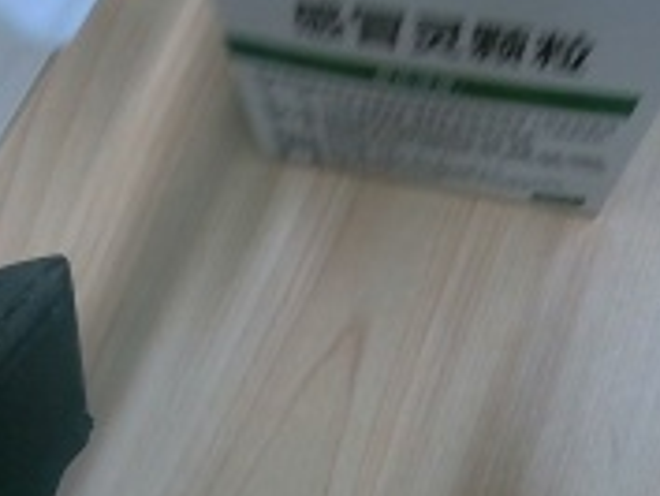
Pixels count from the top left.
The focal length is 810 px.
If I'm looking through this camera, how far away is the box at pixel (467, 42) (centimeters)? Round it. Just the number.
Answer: 13
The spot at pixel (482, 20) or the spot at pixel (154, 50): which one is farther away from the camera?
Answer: spot at pixel (154, 50)
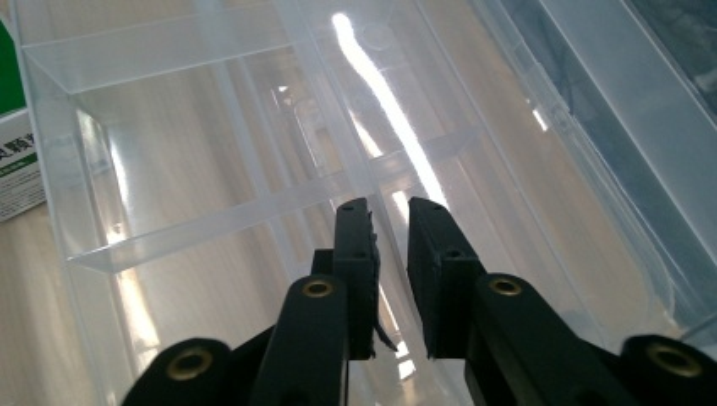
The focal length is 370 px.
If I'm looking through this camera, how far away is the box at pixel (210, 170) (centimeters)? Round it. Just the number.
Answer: 27
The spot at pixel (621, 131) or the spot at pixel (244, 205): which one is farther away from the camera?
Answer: spot at pixel (621, 131)
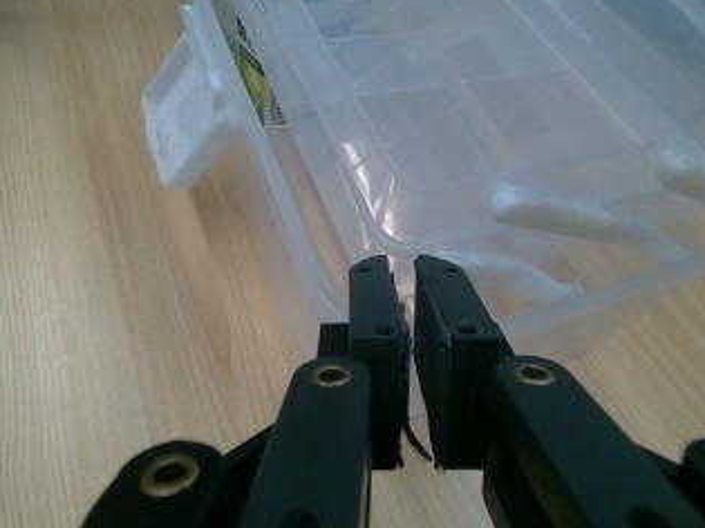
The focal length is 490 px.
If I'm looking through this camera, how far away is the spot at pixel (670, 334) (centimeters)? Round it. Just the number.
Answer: 28
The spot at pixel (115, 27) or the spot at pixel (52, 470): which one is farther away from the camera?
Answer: spot at pixel (115, 27)
